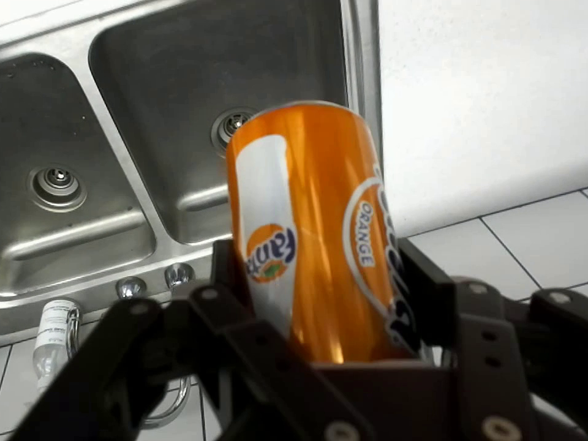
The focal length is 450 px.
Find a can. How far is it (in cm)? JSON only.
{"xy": [312, 222], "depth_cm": 13.7}
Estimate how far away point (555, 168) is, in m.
0.859
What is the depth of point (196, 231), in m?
0.891
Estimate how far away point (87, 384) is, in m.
0.090
